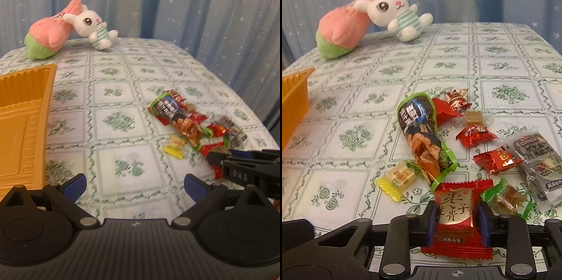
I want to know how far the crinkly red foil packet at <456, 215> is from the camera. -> around 11.9 cm
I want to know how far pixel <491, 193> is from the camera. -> around 14.0 cm
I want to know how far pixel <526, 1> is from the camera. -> around 55.5 cm
